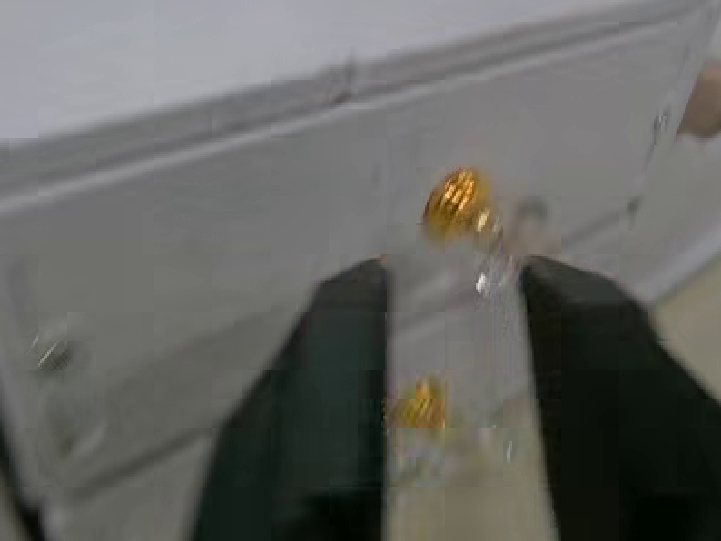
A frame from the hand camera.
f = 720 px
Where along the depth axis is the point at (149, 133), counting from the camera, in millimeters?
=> Looks like 80 millimeters.
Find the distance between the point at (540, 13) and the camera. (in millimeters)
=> Approximately 115 millimeters.
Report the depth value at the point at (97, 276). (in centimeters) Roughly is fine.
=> Around 8 centimeters.
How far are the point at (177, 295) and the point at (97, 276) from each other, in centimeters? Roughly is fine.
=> Looks like 1 centimeter.
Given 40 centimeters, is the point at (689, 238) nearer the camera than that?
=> yep
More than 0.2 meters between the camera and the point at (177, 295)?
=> nope
